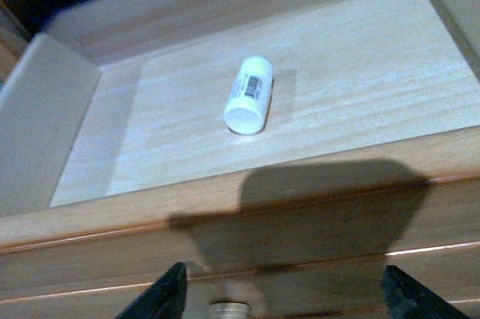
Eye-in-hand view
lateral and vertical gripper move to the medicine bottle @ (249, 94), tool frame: Left: 0.4 in, then up: 0.8 in
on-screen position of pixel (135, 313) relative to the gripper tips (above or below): Below
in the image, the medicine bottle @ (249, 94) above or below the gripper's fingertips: Above
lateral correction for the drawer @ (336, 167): Right
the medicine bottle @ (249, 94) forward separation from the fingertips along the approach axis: 6.2 in
